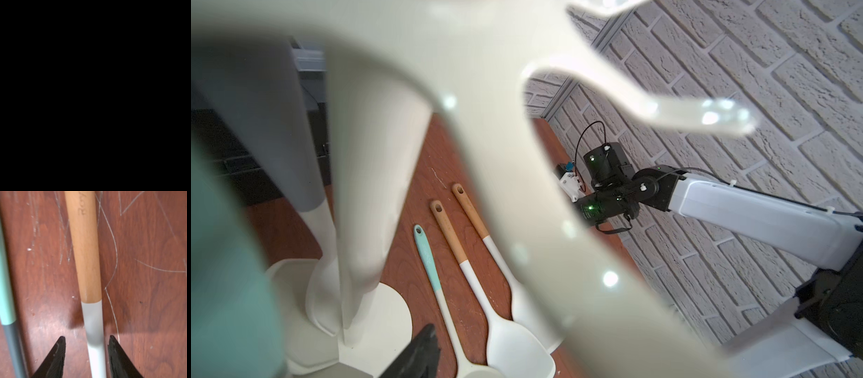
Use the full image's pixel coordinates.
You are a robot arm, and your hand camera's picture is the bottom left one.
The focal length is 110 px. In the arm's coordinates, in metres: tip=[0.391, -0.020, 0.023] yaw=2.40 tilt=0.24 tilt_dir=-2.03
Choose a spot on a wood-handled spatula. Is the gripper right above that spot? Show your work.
Wood-handled spatula: pixel (83, 255)
Going straight down, the gripper lands at: (88, 342)
Error right in the picture ≈ -0.003 m
Error up in the picture ≈ 0.072 m
Picture right, in the arm's axes = (cos(yaw), sin(yaw)) = (cos(2.40), sin(2.40)) = (-0.737, 0.675)
Picture up, in the arm's axes = (-sin(yaw), cos(yaw)) = (-0.675, -0.737)
Move = error right × picture right + error up × picture up = -0.003 × (-0.737, 0.675) + 0.072 × (-0.675, -0.737) = (-0.046, -0.055) m
New position = tip + move = (0.391, -0.020) + (-0.046, -0.055) = (0.345, -0.075) m
Distance to move = √((-0.046)² + (-0.055)²) = 0.072 m
Lined up (within 0.02 m)? 0.072 ≥ 0.02, so no
